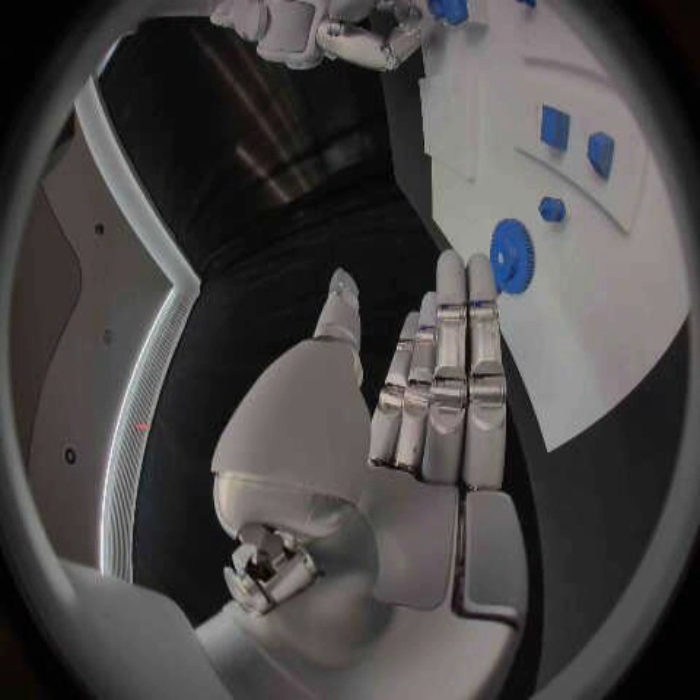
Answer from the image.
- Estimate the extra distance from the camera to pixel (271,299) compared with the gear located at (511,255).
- ~94.5 cm
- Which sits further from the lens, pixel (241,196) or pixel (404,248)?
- pixel (241,196)
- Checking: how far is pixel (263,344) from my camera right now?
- ~96.2 cm
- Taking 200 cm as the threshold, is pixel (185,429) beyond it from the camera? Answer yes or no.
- no
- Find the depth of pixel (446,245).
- ~28.6 cm
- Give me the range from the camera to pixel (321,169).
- ~98.1 cm
